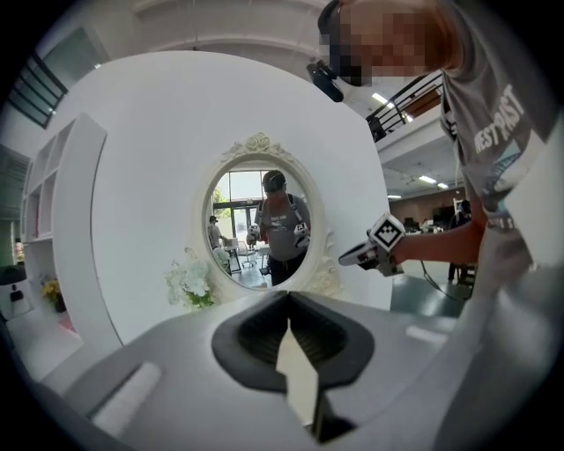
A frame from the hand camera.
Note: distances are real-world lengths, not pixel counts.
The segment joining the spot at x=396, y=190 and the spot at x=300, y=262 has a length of 606.8 centimeters.
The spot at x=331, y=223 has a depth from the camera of 62.6 centimeters.
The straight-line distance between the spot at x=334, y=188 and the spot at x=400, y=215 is 673.2 centimeters.
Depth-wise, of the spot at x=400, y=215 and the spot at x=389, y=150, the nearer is the spot at x=389, y=150.
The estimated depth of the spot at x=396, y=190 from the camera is 437.9 centimeters.
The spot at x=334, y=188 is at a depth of 64.7 centimeters.
